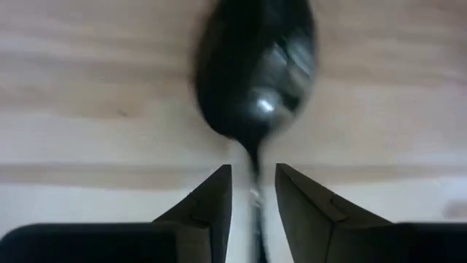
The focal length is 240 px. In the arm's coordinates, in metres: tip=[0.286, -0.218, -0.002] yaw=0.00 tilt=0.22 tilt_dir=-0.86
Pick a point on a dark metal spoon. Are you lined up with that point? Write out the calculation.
Dark metal spoon: at (255, 73)
Going straight down, the gripper lands at: (252, 162)
Offset right in the image ~ -0.002 m
Offset up in the image ~ 0.047 m
Image right, in the arm's axes = (cos(yaw), sin(yaw)) = (cos(0.00), sin(0.00)) = (1.000, 0.000)
Image up, in the arm's axes = (-sin(yaw), cos(yaw)) = (0.000, 1.000)
Move = offset right * image right + offset up * image up = -0.002 * (1.000, 0.000) + 0.047 * (0.000, 1.000) = (-0.002, 0.047) m
Goal = tip + move = (0.286, -0.218) + (-0.002, 0.047) = (0.284, -0.171) m
Length of the move = sqrt((-0.002)**2 + 0.047**2) = 0.047 m
Lined up (within 0.02 m)? 0.047 >= 0.02, so no
